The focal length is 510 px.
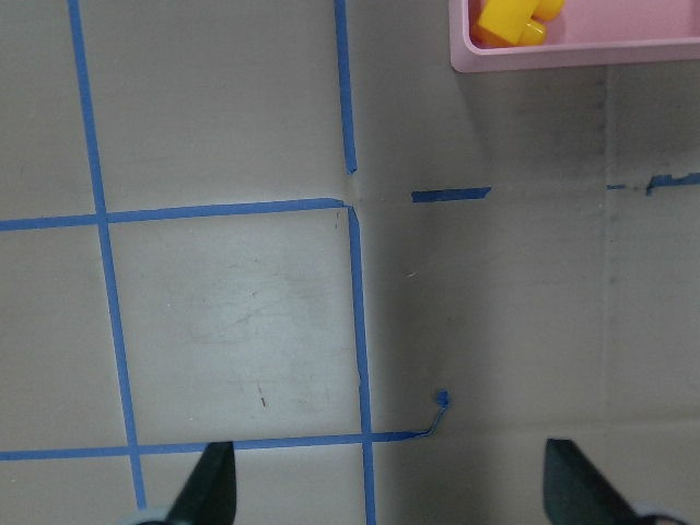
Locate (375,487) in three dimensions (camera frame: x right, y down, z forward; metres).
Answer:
(0.024, 0.230, 0.524)

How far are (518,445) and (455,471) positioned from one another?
7.0cm

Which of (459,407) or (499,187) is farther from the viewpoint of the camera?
(459,407)

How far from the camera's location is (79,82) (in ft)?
1.53

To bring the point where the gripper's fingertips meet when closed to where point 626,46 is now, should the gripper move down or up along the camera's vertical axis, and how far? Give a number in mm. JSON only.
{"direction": "up", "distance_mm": 211}

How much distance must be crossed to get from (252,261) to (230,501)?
0.36 meters

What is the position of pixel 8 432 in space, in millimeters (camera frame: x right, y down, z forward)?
(-356, 174, 521)

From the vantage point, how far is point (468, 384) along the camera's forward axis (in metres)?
0.51

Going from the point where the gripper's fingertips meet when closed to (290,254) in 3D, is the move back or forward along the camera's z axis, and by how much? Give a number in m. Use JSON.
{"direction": "forward", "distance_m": 0.327}

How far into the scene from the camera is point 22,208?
48.4 cm

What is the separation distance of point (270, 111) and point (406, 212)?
0.16 metres

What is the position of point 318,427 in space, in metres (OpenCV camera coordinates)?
(-0.035, 0.165, 0.515)

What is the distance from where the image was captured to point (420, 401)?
50.8 cm

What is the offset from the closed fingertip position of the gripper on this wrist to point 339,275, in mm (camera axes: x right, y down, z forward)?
(-25, -47, 330)

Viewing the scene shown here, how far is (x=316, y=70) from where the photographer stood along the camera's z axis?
1.512ft

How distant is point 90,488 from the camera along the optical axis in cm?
52.9

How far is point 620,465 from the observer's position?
51.5 cm

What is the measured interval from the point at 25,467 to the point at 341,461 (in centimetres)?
33.1

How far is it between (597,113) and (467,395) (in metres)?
0.29

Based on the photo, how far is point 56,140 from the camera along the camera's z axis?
1.556ft

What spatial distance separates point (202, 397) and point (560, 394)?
1.175ft

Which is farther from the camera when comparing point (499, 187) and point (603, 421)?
point (603, 421)

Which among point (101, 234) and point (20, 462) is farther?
point (20, 462)

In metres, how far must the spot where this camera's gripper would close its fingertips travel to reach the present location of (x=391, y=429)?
0.37

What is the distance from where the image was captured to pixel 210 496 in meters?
0.12
